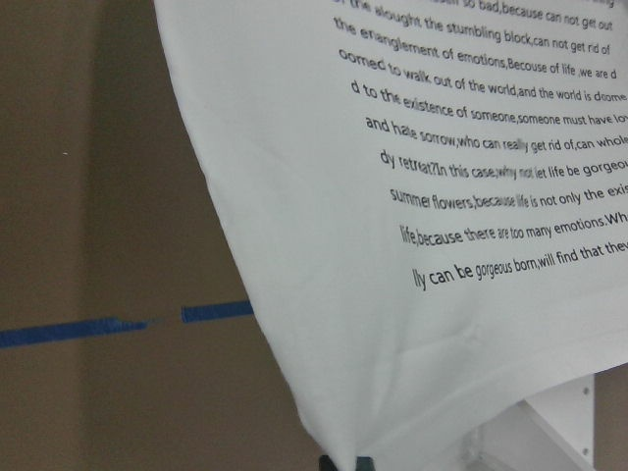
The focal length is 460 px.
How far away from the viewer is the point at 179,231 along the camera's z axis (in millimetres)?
285

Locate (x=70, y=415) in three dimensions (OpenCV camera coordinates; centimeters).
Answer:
(-14.3, 10.4, 26.7)

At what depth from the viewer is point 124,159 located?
271 millimetres

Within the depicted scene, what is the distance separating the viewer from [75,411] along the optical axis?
0.268m

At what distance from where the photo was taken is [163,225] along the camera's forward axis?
0.924 feet

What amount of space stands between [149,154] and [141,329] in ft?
0.350

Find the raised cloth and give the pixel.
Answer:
(442, 195)

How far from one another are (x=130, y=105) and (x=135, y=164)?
0.114ft

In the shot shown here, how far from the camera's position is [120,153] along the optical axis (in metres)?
0.270

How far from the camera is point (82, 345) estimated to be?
268 millimetres

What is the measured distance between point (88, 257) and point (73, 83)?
0.100 metres

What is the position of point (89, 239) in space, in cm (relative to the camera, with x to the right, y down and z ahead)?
(-13.1, 0.1, 26.6)

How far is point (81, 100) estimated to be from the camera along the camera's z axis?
0.865 ft

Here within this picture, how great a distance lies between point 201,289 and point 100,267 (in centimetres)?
6.1

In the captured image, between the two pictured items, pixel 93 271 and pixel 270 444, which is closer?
pixel 93 271

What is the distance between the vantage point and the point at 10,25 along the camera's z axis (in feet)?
0.819

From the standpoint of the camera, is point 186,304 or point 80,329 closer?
point 80,329

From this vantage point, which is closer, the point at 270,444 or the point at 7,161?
the point at 7,161
